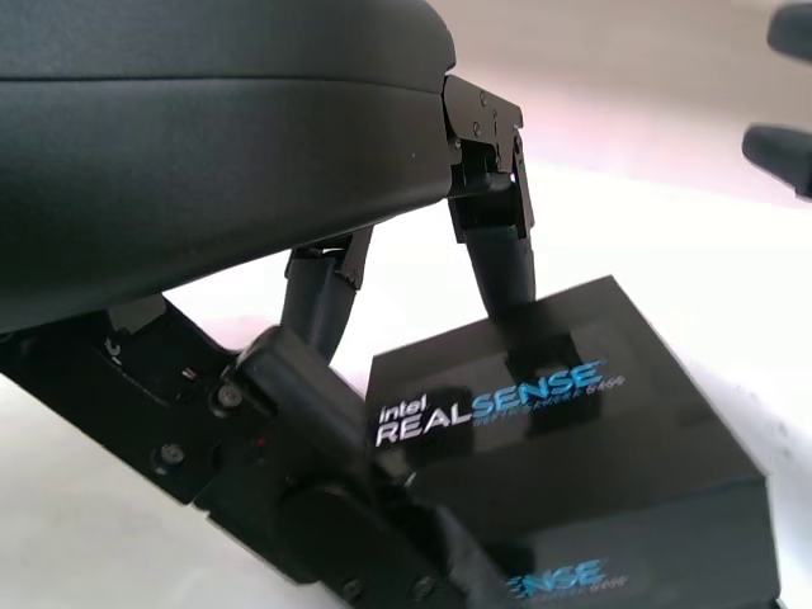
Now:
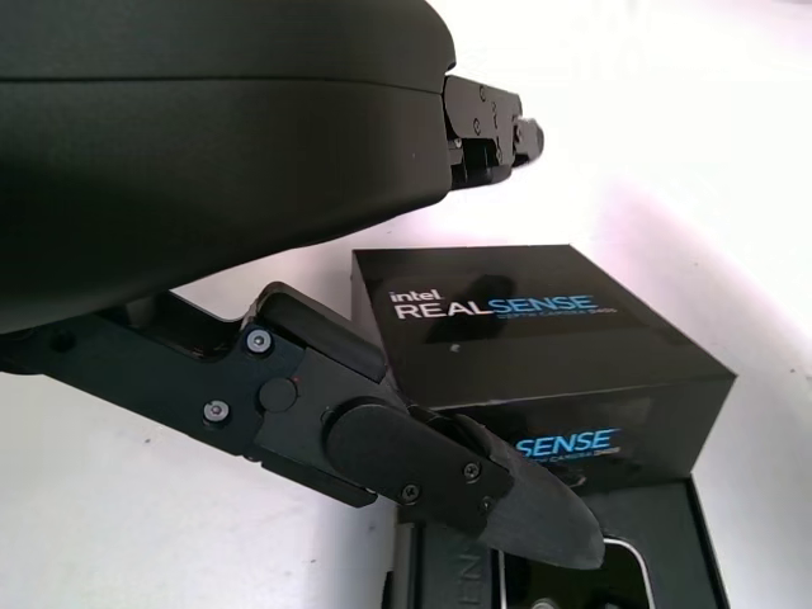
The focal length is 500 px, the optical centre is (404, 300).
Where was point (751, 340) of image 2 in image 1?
[683, 360]
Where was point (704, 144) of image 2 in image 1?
[620, 246]
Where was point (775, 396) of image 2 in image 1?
[711, 395]
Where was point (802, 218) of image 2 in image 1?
[705, 290]
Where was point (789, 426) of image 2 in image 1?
[727, 415]
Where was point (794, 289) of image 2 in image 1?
[710, 330]
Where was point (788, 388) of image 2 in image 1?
[720, 391]
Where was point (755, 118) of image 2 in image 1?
[656, 234]
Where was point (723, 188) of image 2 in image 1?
[640, 271]
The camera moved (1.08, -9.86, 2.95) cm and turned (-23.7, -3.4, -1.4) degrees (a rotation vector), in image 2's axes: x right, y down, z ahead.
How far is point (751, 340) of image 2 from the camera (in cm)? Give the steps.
Match in image 1: (683, 360)
Lens distortion: small
With the camera's turn undone = (683, 360) rotated by (23.7, 3.4, 1.4) degrees = (735, 155)
Shift in y = 155 - 340 = -185 px
Pixels from centre = 155 - 300 = -145 px
Depth = (focal length * move down - pixels from centre * move ahead) / shift = (500 * (-9.86) - (-145) * 2.95) / (-185) = (-4930 - (-427.75)) / (-185) = -4502.25 / (-185) = 24.3 cm
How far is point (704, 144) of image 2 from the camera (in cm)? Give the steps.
Match in image 1: (620, 246)
Lens distortion: small
With the camera's turn undone = (620, 246) rotated by (23.7, 3.4, 1.4) degrees = (696, 14)
Shift in y = 14 - 144 = -130 px
Pixels from centre = 14 - 300 = -286 px
Depth = (focal length * move down - pixels from centre * move ahead) / shift = (500 * (-9.86) - (-286) * 2.95) / (-130) = (-4930 - (-843.7)) / (-130) = -4086.3 / (-130) = 31.4 cm
